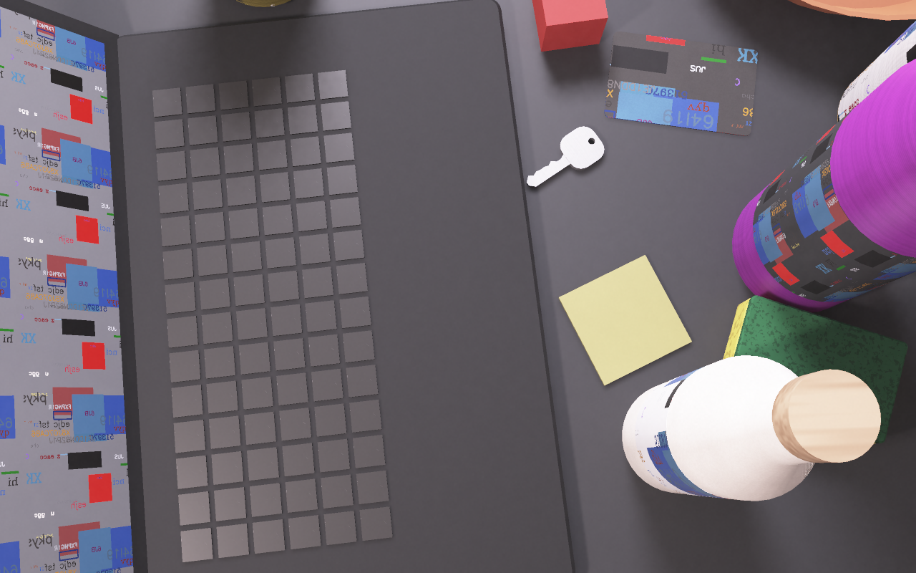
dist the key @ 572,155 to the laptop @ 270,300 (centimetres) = 19.0
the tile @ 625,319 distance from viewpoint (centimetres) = 55.9
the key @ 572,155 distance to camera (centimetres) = 57.5
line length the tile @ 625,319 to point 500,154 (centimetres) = 11.7
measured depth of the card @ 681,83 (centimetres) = 58.6
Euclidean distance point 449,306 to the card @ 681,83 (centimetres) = 19.2
